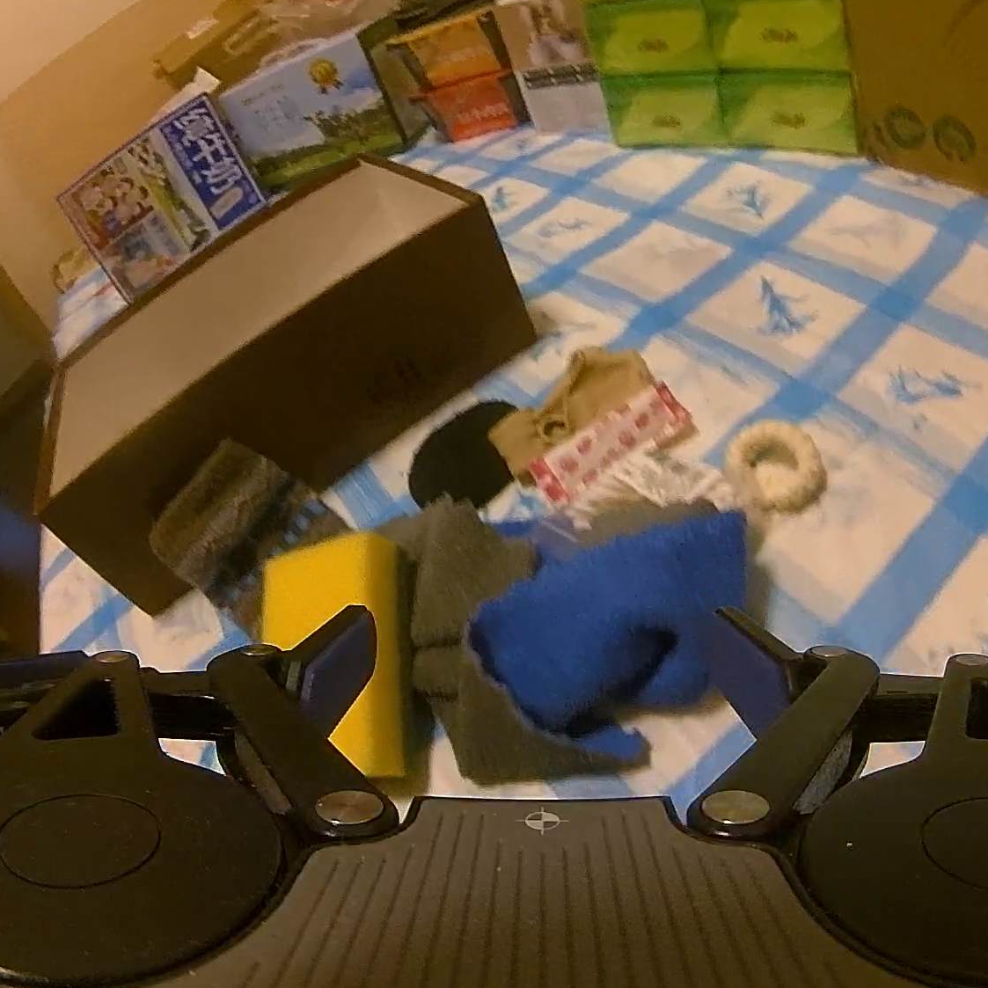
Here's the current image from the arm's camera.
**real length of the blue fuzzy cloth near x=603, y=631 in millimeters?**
It measures roughly 105 millimetres.

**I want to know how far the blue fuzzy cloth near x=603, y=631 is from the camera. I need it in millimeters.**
That's 240 millimetres.

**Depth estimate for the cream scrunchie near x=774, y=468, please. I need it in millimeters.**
Approximately 318 millimetres.

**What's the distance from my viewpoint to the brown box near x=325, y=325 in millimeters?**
Estimated at 365 millimetres.

